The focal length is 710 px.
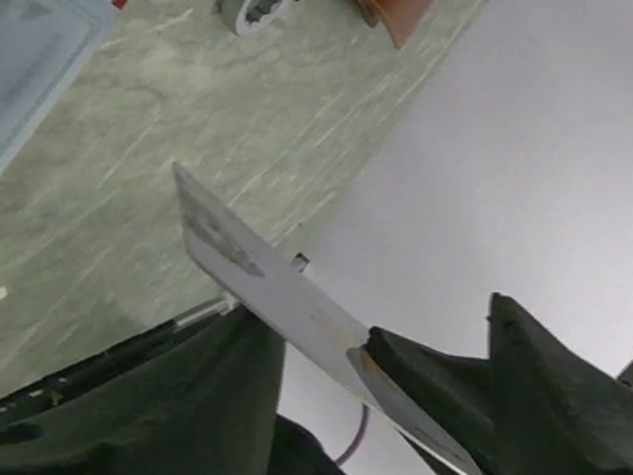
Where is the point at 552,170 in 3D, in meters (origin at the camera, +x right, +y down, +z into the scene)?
(0.224, -0.063, 0.644)

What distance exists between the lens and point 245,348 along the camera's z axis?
4.49 inches

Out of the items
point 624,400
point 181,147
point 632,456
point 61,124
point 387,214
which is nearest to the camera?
point 632,456

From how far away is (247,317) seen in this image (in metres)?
0.13

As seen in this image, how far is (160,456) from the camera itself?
7.9 cm

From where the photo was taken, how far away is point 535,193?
651 millimetres

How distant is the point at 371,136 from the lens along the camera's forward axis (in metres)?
0.58

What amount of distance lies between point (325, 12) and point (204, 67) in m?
0.08

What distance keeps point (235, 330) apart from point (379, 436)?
64.5 cm

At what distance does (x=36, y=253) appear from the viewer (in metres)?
0.27

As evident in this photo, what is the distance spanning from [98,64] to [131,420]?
6.04 inches

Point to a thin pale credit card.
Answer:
(279, 292)

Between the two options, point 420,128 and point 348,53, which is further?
point 420,128

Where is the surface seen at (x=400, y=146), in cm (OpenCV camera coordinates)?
(8.4, -9.0, 68.7)

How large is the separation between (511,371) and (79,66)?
0.12m

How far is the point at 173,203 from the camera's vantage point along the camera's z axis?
33.6 cm

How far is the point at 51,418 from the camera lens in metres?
0.09

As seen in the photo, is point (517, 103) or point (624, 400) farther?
point (517, 103)
